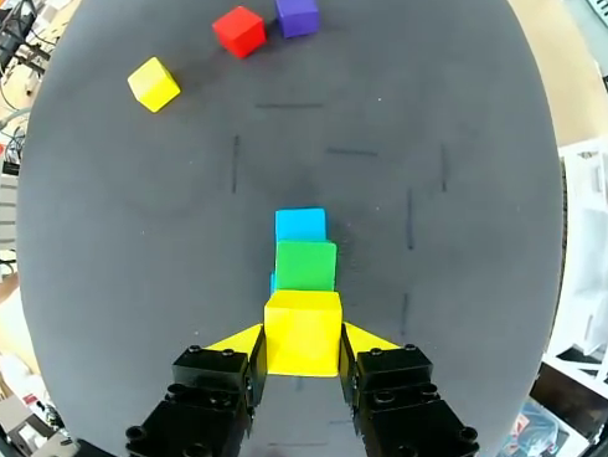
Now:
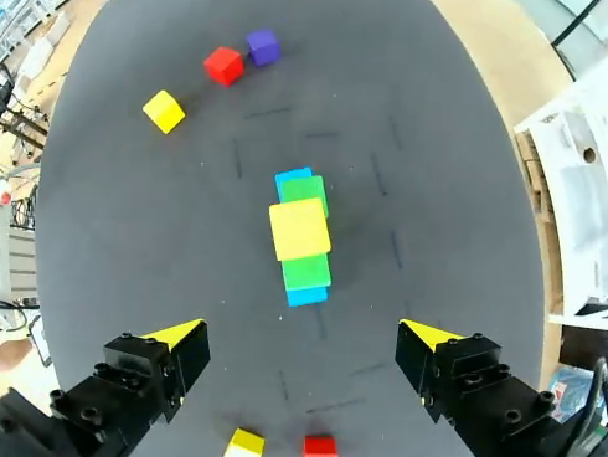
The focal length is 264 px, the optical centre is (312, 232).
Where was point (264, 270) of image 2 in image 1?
[247, 310]
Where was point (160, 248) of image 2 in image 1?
[134, 257]
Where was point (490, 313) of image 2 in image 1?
[480, 386]
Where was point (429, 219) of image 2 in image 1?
[452, 284]
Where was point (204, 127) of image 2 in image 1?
[202, 111]
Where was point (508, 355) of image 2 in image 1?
[482, 423]
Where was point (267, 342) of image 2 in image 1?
hidden
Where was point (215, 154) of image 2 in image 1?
[208, 152]
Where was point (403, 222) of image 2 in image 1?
[422, 284]
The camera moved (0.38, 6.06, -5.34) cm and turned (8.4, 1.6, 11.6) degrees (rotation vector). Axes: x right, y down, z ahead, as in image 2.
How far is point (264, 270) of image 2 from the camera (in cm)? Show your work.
Same point in image 1: (247, 310)
Lens distortion: small
Without the rotation = (247, 310) rotated by (-8.4, -1.6, -11.6) degrees = (257, 368)
Shift in y = 368 - 270 = 98 px
Pixels from centre = 368 - 232 = 136 px
Depth = (focal length × move down - pixels from centre × move ahead) / shift = (264 × 6.06 - 136 × (-5.34)) / 98 = (1599.84 - (-726.24)) / 98 = 2326.08 / 98 = 23.7 cm
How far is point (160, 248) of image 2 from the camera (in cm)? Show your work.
Same point in image 1: (134, 257)
Lens distortion: too large to triangulate
Depth ≈ 22.5 cm
